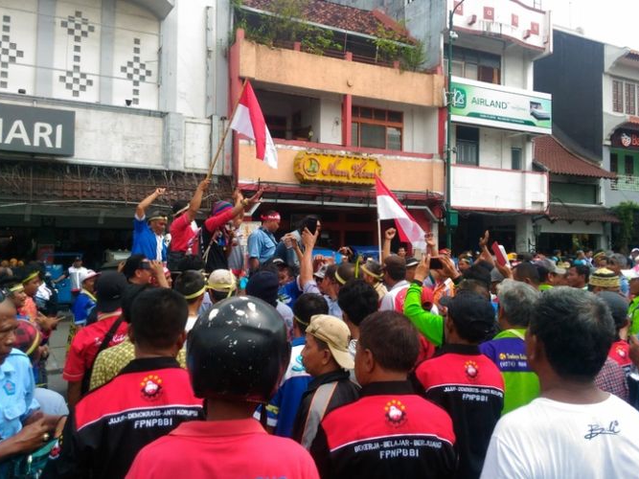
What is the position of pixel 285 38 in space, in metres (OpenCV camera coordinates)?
(-1.07, -6.23, 16.59)

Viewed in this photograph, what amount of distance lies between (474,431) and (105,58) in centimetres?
1392

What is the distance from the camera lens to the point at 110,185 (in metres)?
13.6

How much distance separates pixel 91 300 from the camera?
5.93m

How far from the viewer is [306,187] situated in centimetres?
1609

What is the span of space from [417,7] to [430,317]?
1850cm

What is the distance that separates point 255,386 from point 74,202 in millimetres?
12907

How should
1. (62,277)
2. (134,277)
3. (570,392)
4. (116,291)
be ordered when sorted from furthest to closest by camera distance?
(62,277)
(134,277)
(116,291)
(570,392)

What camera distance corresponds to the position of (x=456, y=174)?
1867cm

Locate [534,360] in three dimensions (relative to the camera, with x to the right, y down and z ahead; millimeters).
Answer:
(821, 464, 2024)

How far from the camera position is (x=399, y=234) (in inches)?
346

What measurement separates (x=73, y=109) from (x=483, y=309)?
13010mm

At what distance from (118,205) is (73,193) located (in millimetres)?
1053

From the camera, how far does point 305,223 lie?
5950 millimetres

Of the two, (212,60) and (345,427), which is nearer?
(345,427)

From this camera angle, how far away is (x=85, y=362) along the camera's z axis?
11.5 ft

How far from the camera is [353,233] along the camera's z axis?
18417 mm

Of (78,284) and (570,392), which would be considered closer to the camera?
(570,392)

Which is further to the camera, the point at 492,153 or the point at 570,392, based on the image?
the point at 492,153

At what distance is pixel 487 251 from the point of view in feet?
23.3

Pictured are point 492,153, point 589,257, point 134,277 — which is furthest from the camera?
point 492,153

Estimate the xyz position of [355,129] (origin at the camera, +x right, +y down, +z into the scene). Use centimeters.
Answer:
(122, -366, 1778)

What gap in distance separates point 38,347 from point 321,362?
2270 millimetres
